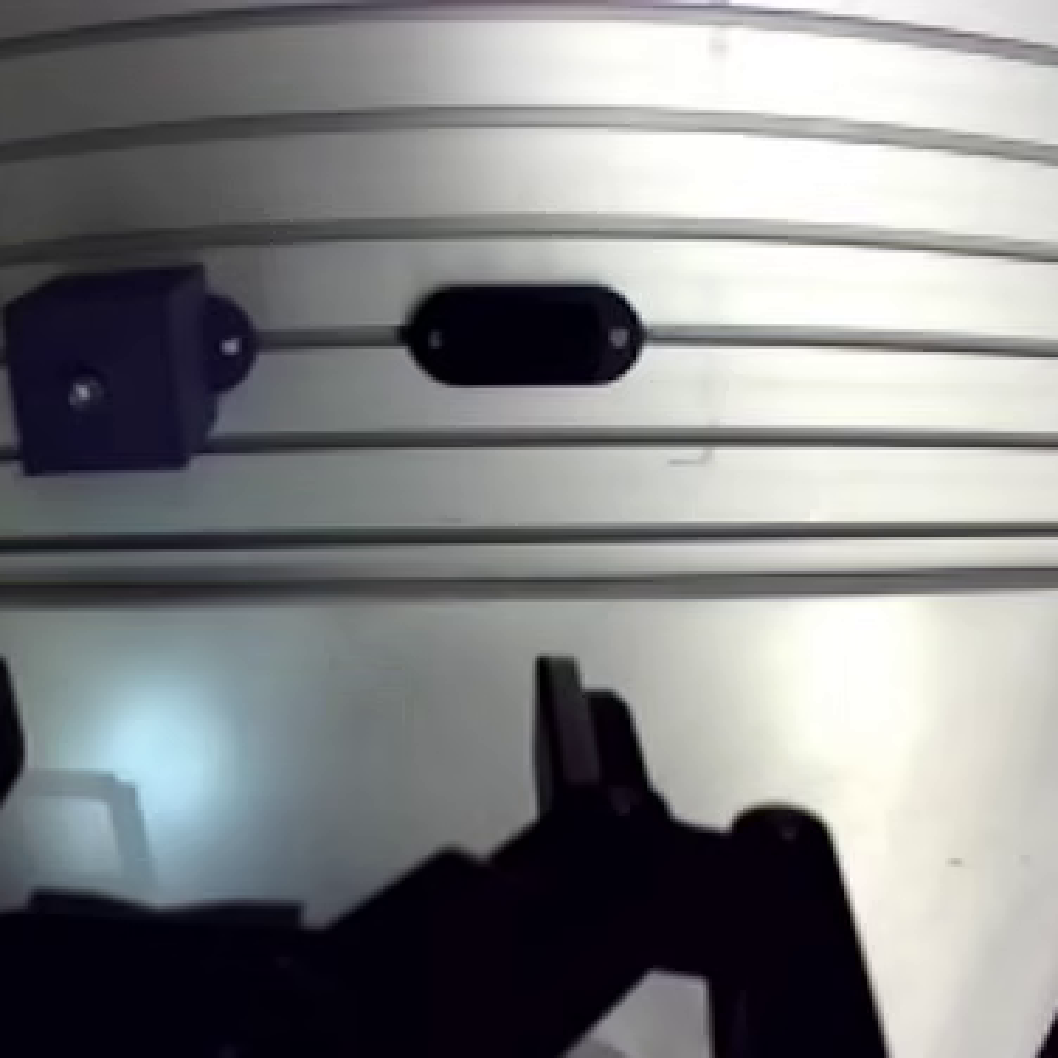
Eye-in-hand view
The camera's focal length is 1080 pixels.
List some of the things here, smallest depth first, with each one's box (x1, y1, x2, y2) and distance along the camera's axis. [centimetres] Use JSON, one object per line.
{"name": "dark purple block", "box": [3, 264, 253, 473], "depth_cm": 42.2}
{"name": "black oval plate", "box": [402, 287, 644, 388], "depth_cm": 47.4}

